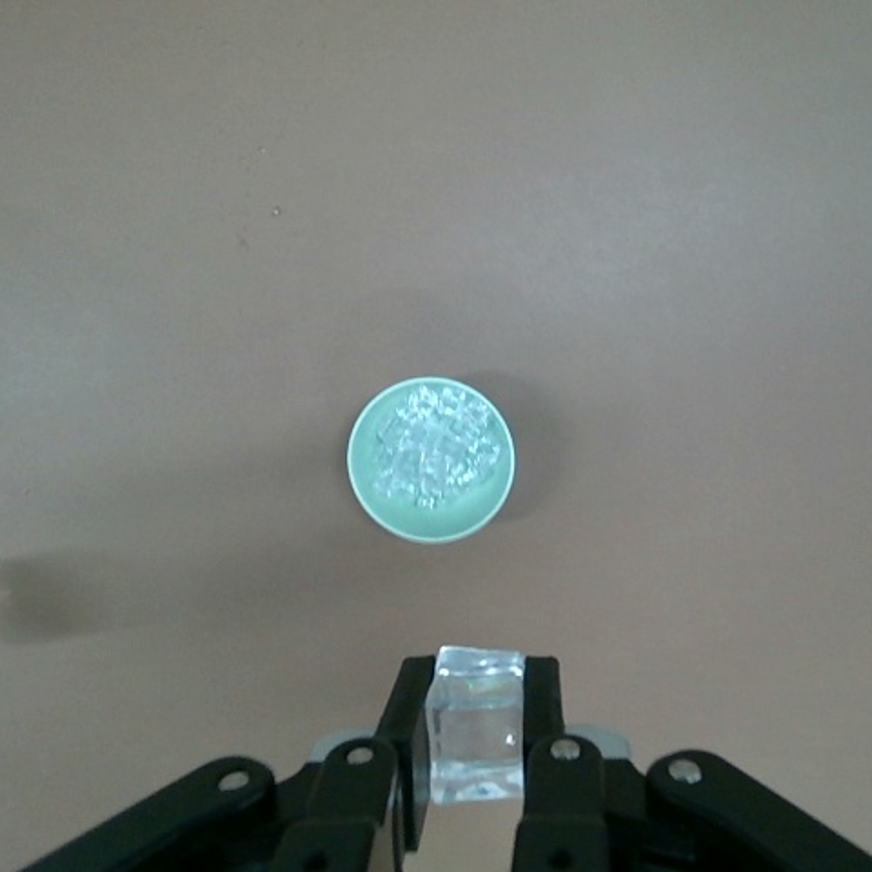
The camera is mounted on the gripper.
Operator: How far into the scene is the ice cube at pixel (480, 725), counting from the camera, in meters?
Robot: 0.157 meters
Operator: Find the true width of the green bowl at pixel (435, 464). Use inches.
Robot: 5.3 inches
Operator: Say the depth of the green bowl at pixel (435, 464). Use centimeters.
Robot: 58.9 centimeters
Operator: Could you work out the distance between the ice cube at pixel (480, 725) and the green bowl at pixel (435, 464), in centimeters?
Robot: 43.9 centimeters
